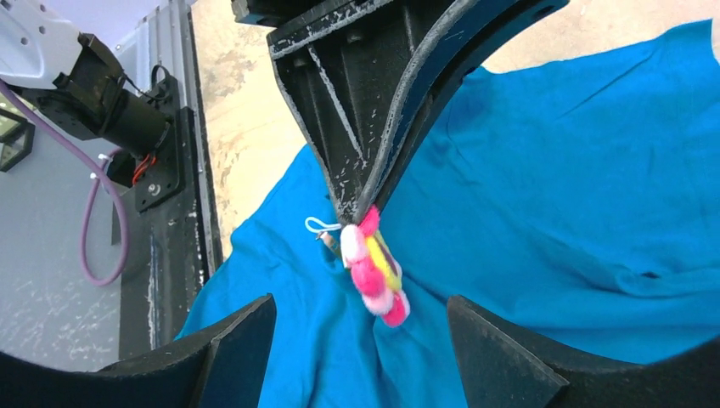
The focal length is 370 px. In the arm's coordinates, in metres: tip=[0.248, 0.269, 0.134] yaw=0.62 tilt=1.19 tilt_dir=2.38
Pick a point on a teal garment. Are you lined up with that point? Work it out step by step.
Teal garment: at (551, 214)
Spot straight below the gripper: (375, 304)
Error right in the image ≈ 0.082 m
Error up in the image ≈ 0.067 m
Image right, in the arm's axes = (cos(yaw), sin(yaw)) = (cos(0.62), sin(0.62)) = (0.814, 0.581)
Image up, in the arm's axes = (-sin(yaw), cos(yaw)) = (-0.581, 0.814)
Move = error right × image right + error up × image up = 0.082 × (0.814, 0.581) + 0.067 × (-0.581, 0.814) = (0.028, 0.102) m
Goal = tip + move = (0.248, 0.269) + (0.028, 0.102) = (0.276, 0.371) m
Length of the move = √(0.028² + 0.102²) = 0.106 m
Lined up (within 0.02 m)? 0.106 ≥ 0.02, so no
